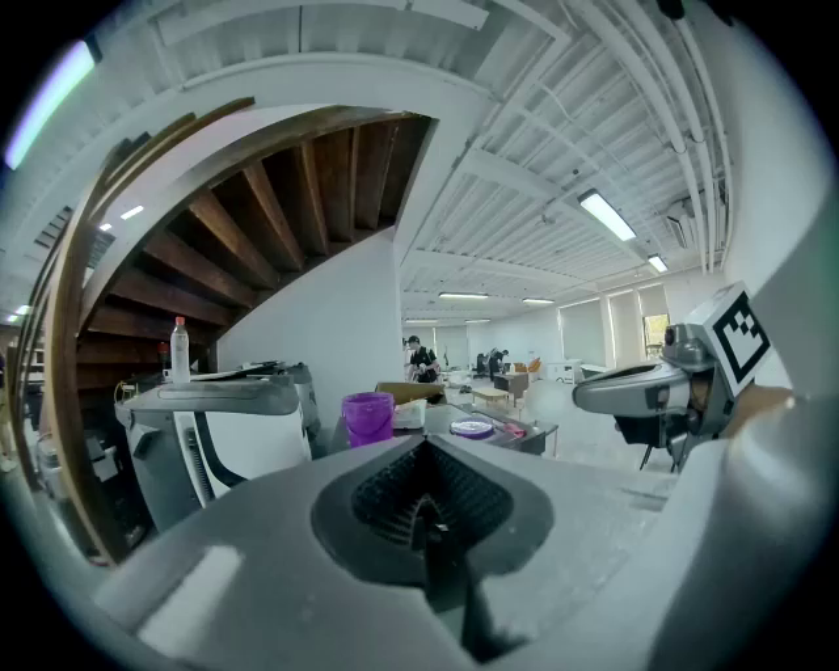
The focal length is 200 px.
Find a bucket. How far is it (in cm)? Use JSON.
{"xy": [367, 417], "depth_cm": 52.9}
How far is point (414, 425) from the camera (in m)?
0.709
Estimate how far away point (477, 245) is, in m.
2.584
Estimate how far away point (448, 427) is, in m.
0.707
